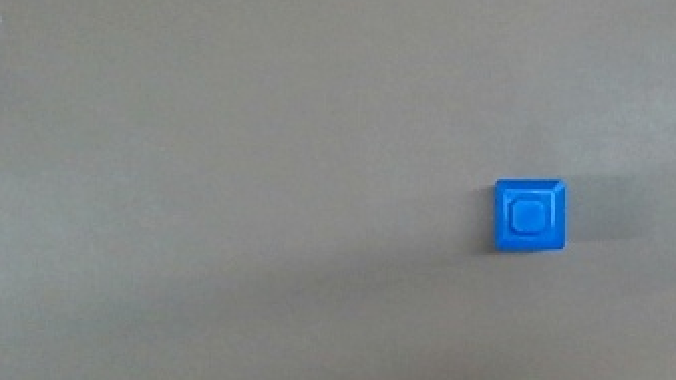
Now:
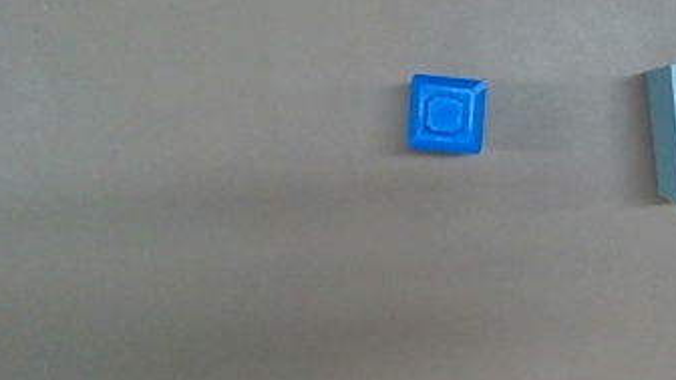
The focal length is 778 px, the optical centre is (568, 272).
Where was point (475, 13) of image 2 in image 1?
[549, 115]
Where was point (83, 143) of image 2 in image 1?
[198, 267]
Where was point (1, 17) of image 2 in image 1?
[126, 160]
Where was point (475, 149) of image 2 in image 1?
[559, 245]
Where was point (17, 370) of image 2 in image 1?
out of view
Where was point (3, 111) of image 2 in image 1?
[128, 243]
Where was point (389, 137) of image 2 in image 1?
[475, 239]
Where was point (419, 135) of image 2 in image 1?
[505, 237]
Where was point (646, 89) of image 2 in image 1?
out of view
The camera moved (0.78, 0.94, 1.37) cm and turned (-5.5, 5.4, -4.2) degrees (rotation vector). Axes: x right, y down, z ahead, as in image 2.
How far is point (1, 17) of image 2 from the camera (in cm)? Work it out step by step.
Same point in image 1: (126, 160)
Lens distortion: too large to triangulate
Depth by eye: about 50.5 cm
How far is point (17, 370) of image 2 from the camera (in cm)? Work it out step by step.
Same point in image 1: out of view, so can't triangulate
Depth by eye: about 54.6 cm
